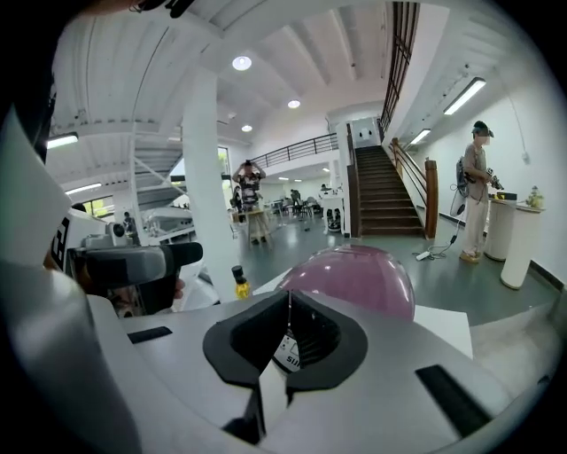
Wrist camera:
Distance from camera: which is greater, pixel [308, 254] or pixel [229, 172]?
Pixel [229, 172]
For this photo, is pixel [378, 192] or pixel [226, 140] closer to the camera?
Pixel [378, 192]
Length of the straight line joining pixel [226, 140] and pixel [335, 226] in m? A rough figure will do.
7.2 metres
